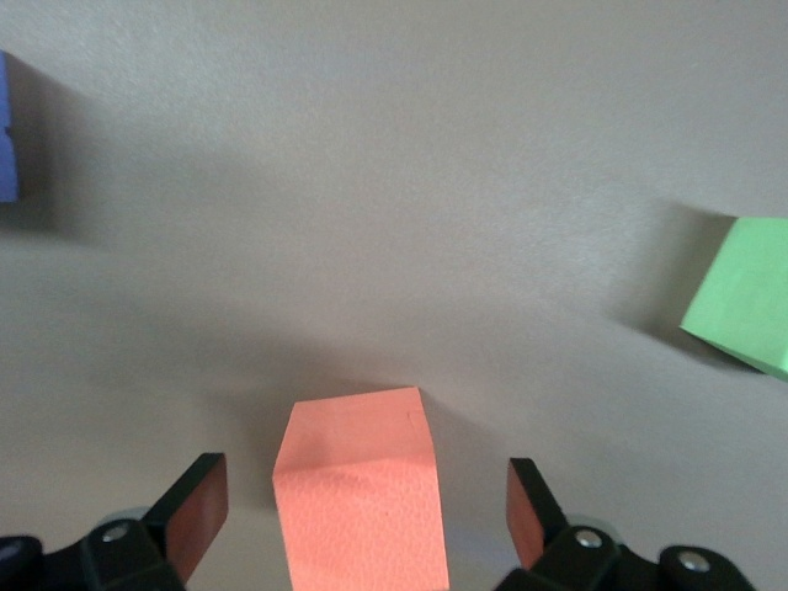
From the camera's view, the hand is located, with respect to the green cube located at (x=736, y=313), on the left.
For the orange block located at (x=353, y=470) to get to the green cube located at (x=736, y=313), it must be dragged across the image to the right.
